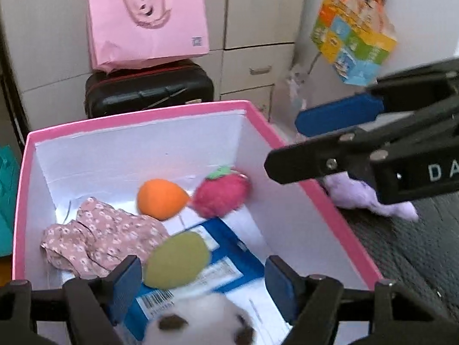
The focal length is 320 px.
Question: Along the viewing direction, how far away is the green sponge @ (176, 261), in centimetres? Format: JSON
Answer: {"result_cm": 24.1}

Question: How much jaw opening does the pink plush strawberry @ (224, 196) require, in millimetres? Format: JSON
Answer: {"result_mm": 59}

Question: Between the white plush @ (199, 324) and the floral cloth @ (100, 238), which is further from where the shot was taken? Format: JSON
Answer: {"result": "floral cloth"}

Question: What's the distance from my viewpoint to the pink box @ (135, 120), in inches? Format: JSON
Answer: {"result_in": 10.7}

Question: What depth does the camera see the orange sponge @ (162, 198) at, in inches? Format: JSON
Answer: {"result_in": 12.0}

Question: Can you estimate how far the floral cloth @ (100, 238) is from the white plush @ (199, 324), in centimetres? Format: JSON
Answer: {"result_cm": 11.3}

